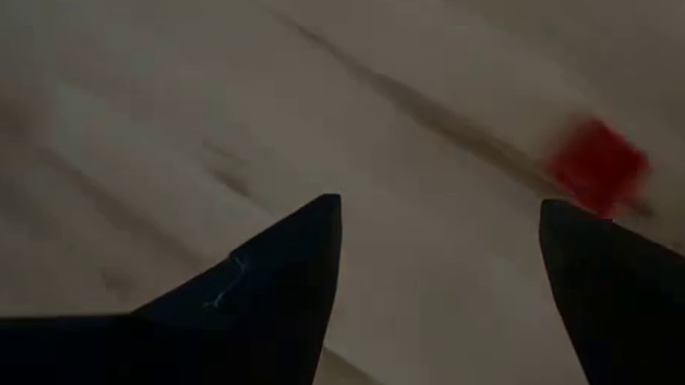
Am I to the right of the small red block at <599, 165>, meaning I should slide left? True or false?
false
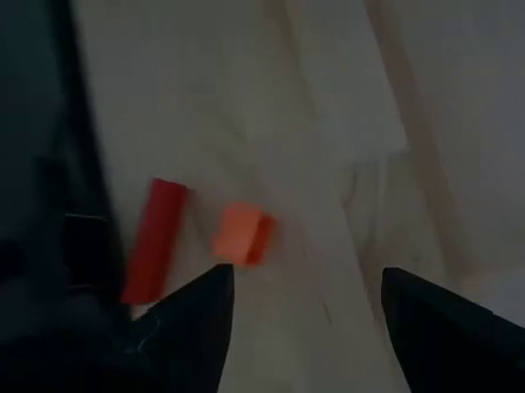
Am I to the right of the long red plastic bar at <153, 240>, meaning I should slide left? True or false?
true
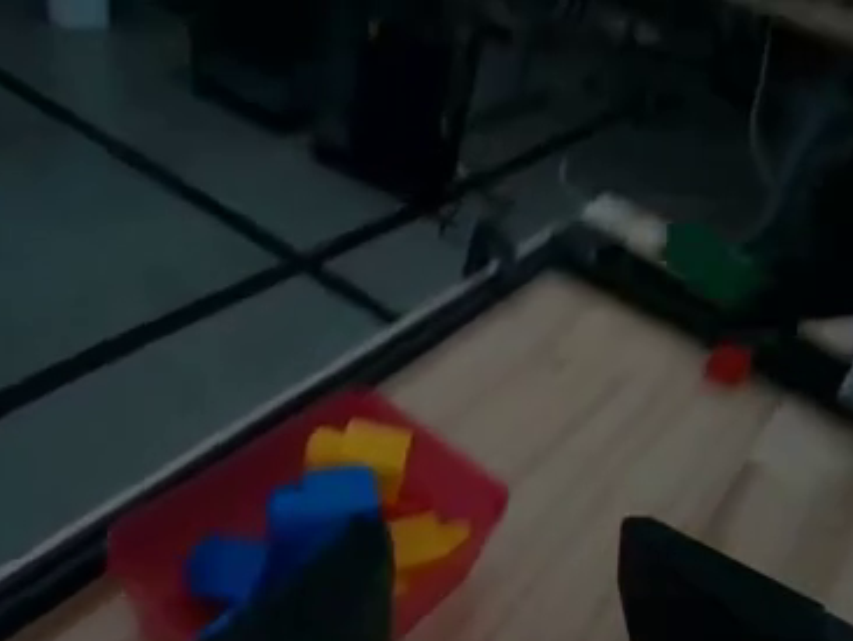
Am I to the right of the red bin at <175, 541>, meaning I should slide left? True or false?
true
